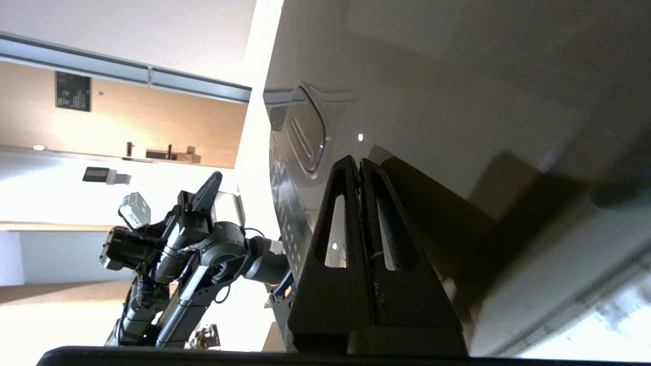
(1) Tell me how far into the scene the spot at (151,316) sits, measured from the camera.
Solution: 0.585 m.
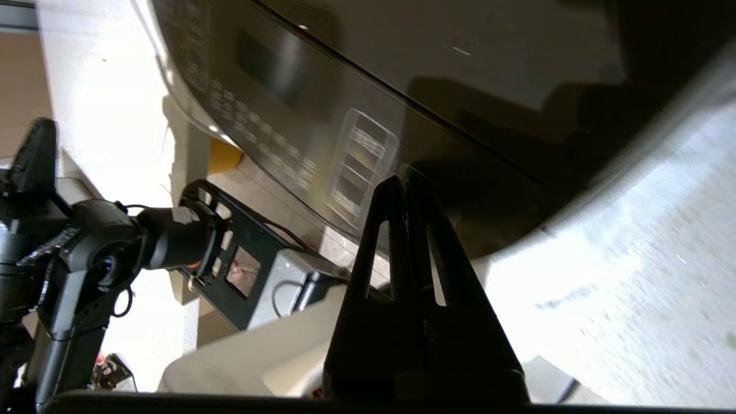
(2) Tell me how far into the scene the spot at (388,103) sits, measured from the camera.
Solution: 0.119 m.
